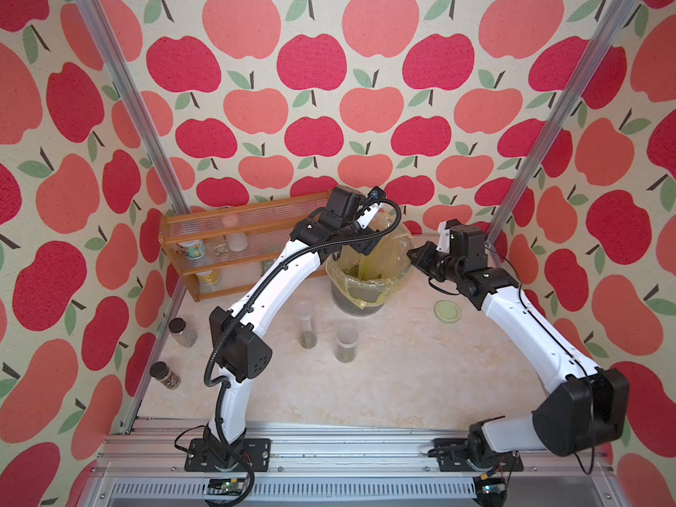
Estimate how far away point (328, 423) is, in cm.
80.5
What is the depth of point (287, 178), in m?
1.07
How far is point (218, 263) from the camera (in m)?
0.98
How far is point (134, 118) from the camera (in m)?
0.88
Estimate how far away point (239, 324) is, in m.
0.50
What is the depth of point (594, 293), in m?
0.78
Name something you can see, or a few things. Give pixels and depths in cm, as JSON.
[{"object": "yellow can on shelf", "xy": [210, 278], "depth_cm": 103.9}, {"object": "aluminium base rail", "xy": [342, 468], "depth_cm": 74.2}, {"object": "white printed cup on shelf", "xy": [193, 250], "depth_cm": 93.0}, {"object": "white bottle on shelf", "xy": [238, 241], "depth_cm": 96.8}, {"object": "short clear jar with beans", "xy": [348, 334], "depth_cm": 83.3}, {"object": "tall clear jar with beans", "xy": [309, 336], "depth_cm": 93.2}]
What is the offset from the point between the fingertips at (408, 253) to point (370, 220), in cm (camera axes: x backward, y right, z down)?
12.2, -11.9, -7.2
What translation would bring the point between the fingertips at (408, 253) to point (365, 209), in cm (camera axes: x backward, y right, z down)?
13.9, -13.3, -9.2
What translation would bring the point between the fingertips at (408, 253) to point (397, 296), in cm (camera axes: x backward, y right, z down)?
-22.8, 2.3, 13.7
